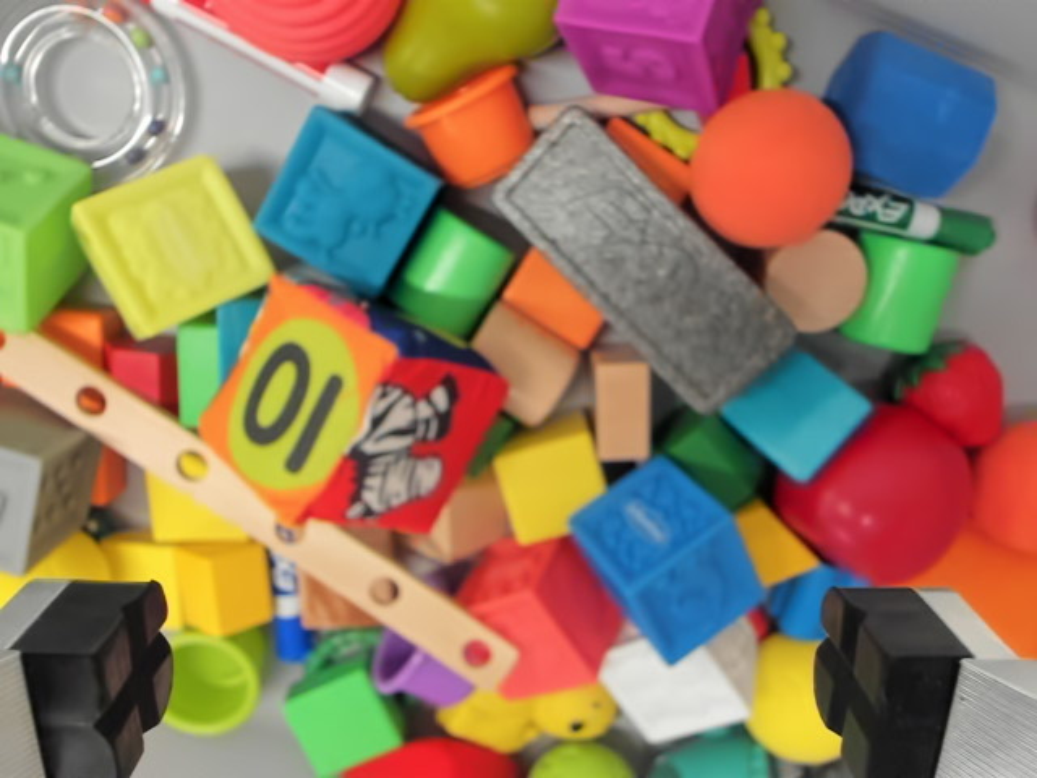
Which direction, right or left, would you tug the orange ball at pixel <772, 162> to get it nearer the middle of the image?

left

Is a small rightward camera yaw a good way to centre the green marker at pixel <872, 209>?

yes

If a laser pointer held at the red block at pixel <538, 592> put its dot on the orange ball at pixel <772, 162>, in which direction across the image was it shining, right or left?

right

With y growing downward, would a filter keeping objects whose y is smaller than the y of the red block at pixel <538, 592> keep the blue block at pixel <916, 109>?

yes

In pixel coordinates with the origin at the top-left and y increasing downward, which has the smaller y value: the orange ball at pixel <772, 162> or the red block at pixel <538, 592>?

the orange ball

If you packed items into a bag while scanning the picture left to right, would the red block at pixel <538, 592> go in after the blue block at pixel <916, 109>?

no

